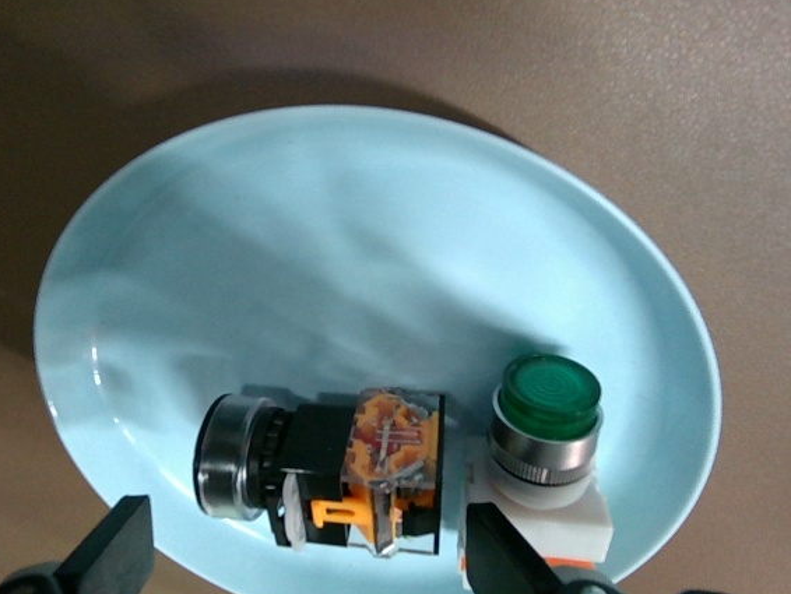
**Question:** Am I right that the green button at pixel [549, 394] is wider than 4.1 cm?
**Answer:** Nope

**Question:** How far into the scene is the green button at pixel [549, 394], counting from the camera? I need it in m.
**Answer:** Roughly 0.13 m

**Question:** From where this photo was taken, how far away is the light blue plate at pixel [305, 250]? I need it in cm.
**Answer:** Roughly 14 cm

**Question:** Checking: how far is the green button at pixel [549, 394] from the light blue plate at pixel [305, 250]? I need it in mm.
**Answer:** Roughly 69 mm

